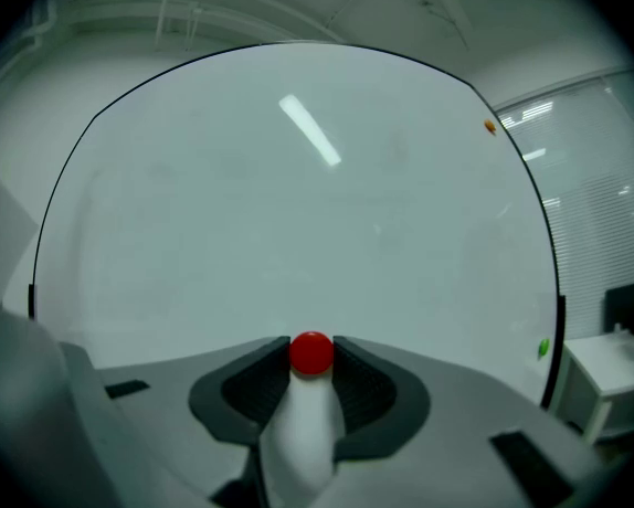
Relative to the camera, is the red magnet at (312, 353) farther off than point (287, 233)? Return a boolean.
False
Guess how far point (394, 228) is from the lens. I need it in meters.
Roughly 0.130 m.
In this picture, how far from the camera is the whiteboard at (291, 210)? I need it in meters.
Roughly 0.128 m.
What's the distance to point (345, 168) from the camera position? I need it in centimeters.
Roughly 13.9 cm.
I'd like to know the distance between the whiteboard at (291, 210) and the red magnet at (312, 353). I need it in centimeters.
Roughly 10.6 cm.
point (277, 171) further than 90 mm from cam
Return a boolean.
True
